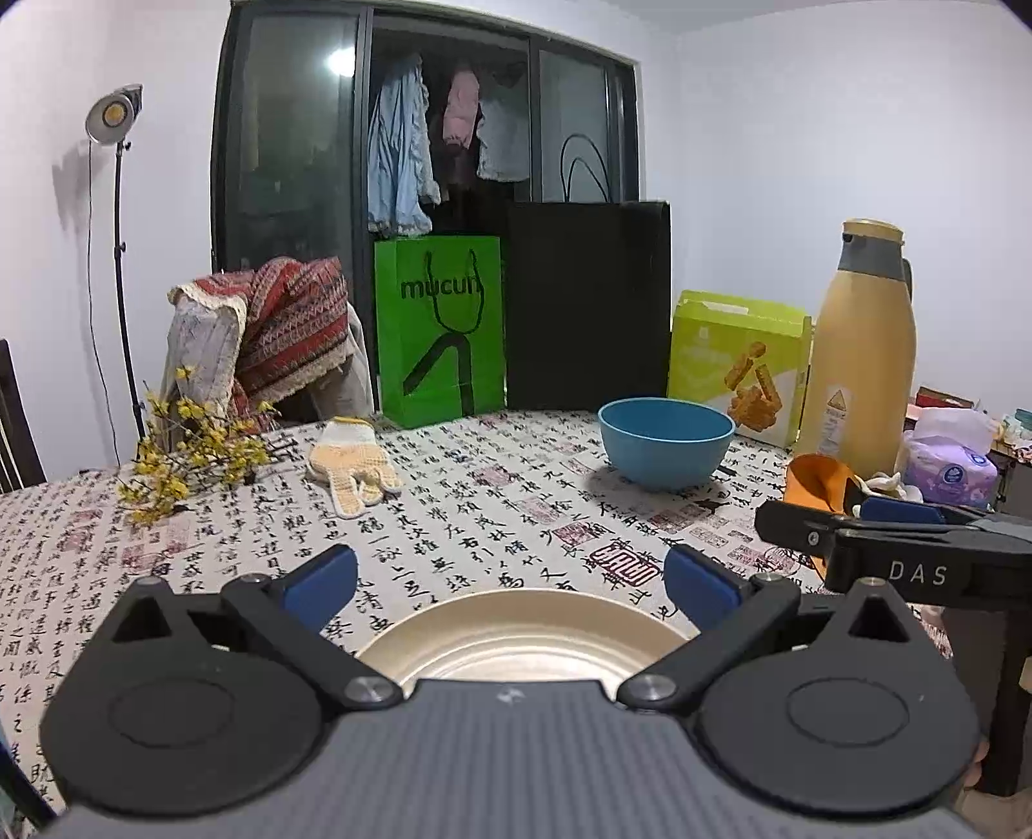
To get to the smaller blue bowl at pixel x=668, y=444, what vertical direction in the photo does the green bag at pixel x=438, y=286 need to move in?
=> Down.
To get to the tan bottle, must the smaller blue bowl at pixel x=668, y=444 move right or left in the picture?
=> Right.
What should the robot do to move the green snack box at pixel x=740, y=353 to where the green bag at pixel x=438, y=286 is? Give the distances along the camera's left/right, up/down and forward/back. (Unit: centimeters)
=> Left by 43 centimetres, then up by 10 centimetres, then forward by 3 centimetres.
Is the width of the green bag at pixel x=438, y=286 shorter than 30 centimetres?
=> Yes.
Using the green snack box at pixel x=740, y=353 as the baseline, is the tan bottle farther from the camera or closer to it?
=> Closer.
Answer farther or closer: relative to the camera, which way must the green bag at pixel x=438, y=286 move to reach the smaller blue bowl at pixel x=668, y=444?
=> Closer.
